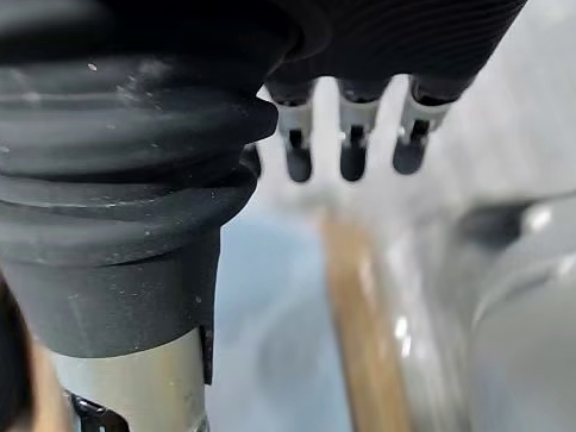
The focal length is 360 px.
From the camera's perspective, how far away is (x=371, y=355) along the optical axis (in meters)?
0.610

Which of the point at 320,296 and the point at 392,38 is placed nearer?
the point at 392,38

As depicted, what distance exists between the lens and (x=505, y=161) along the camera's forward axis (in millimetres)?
516

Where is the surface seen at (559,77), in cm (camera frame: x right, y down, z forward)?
(38.2, -19.4, 49.0)

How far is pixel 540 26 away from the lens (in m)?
0.503

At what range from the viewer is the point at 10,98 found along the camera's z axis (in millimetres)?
48

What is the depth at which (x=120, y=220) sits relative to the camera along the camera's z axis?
0.056 meters

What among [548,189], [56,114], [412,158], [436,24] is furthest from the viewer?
[548,189]

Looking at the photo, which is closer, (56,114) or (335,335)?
(56,114)

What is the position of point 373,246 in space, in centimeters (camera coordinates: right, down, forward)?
(14.7, 5.4, 61.2)

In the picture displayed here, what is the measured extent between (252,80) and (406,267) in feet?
1.867

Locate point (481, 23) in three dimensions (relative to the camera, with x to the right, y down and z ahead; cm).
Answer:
(4.3, -4.3, 7.9)

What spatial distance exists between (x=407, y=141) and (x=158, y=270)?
0.453ft

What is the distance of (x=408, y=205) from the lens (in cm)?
58.3

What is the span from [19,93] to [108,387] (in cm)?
5.2

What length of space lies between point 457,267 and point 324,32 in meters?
0.550

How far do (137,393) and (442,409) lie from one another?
1.998 feet

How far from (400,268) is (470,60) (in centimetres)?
53.0

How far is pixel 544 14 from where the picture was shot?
19.75 inches

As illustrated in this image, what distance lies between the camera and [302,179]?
0.191 meters

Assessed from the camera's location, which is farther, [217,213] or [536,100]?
[536,100]

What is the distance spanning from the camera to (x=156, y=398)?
7.5cm

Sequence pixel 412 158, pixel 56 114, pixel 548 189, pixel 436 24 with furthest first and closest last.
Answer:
pixel 548 189
pixel 412 158
pixel 436 24
pixel 56 114
